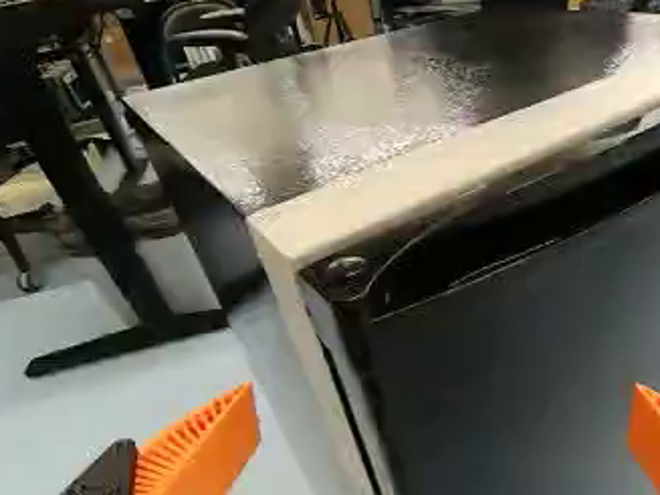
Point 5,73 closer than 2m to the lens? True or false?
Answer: true
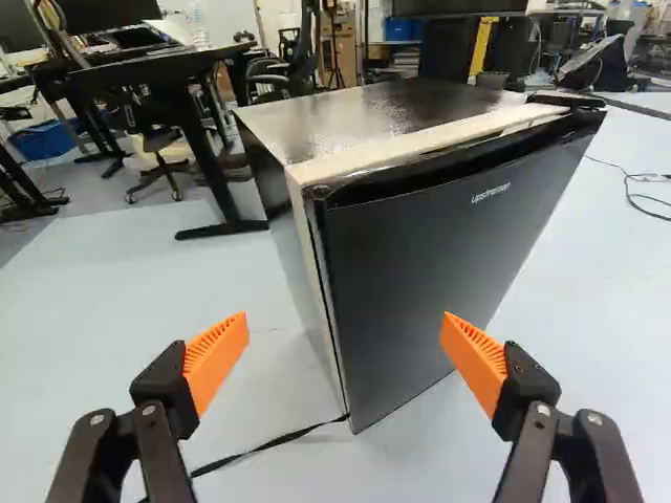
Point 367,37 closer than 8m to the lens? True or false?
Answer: true
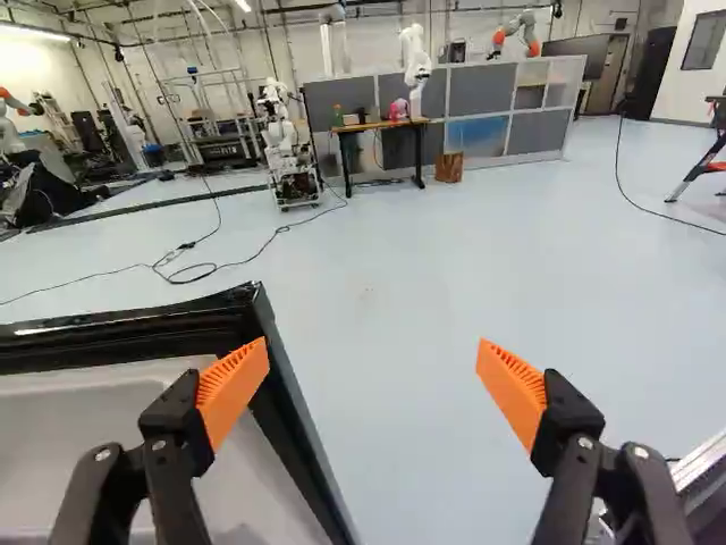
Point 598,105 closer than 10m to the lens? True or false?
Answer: true
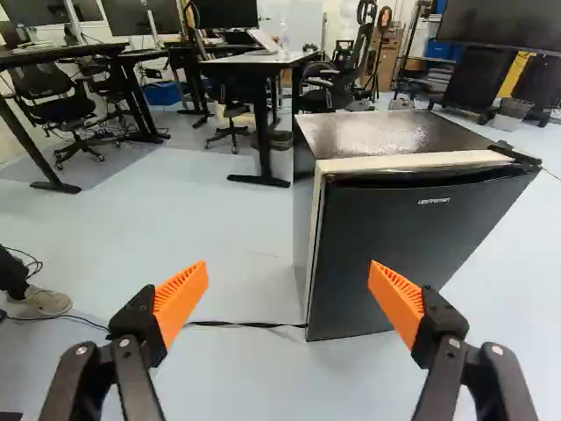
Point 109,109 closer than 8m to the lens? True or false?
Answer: true
